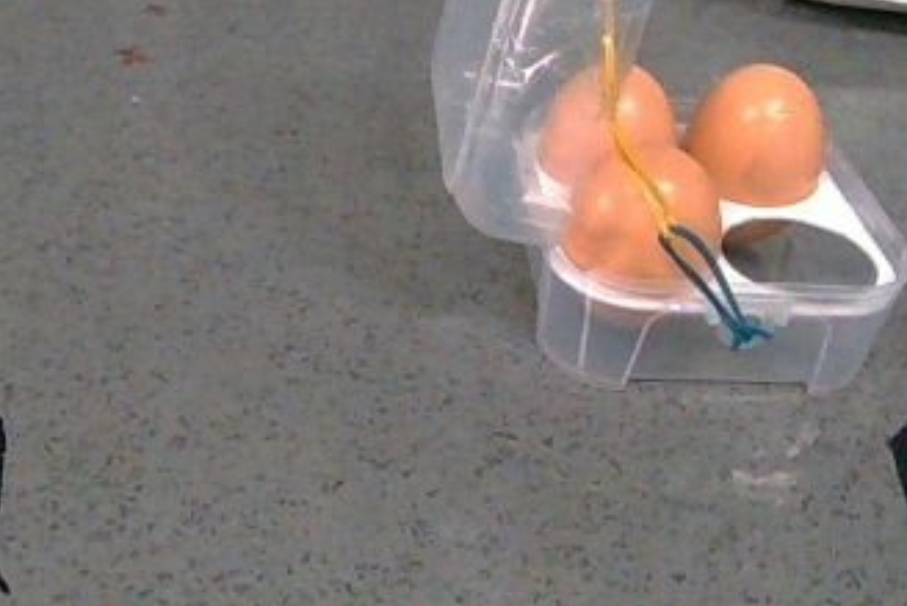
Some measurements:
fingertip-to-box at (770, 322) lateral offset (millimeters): right 101
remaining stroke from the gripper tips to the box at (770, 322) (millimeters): 155
